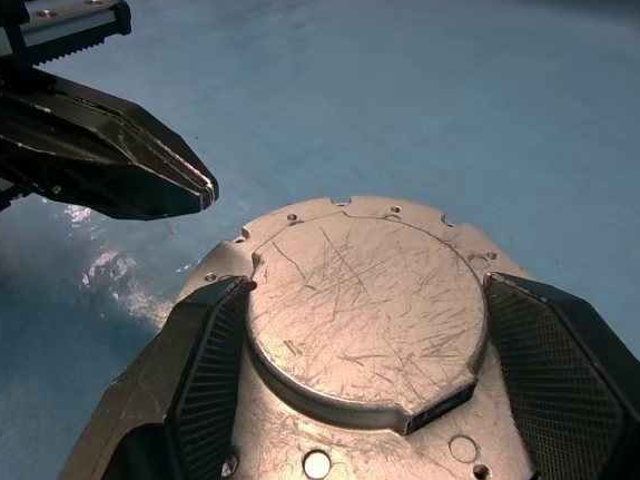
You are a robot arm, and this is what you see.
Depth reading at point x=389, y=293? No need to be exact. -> Roughly 4 inches.
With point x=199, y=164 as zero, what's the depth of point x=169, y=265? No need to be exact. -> Roughly 3 inches farther from the camera.
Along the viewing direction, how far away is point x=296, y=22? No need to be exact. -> Point x=296, y=22 sits about 17 inches away.
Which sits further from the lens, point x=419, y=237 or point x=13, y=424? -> Point x=13, y=424 is further.
